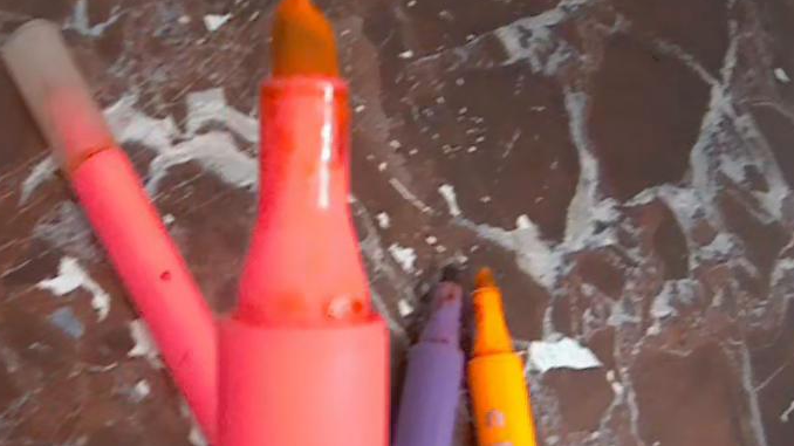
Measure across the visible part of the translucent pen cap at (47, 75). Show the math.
Actual span: about 3.5 cm
Endpoints: (22, 27), (88, 155)
Span in the image = sqrt((88 - 22)^2 + (155 - 27)^2) = 144 px
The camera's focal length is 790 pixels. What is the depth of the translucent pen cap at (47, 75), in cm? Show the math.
Distance = focal length * actual span / span in the image = 790 * 3.5 / 144 = 19.2 cm
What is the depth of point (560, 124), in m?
0.287
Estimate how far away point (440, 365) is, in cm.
21.6
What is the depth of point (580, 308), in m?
0.261
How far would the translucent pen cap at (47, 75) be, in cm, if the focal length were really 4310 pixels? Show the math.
Distance = focal length * actual span / span in the image = 4310 * 3.5 / 144 = 104.8 cm
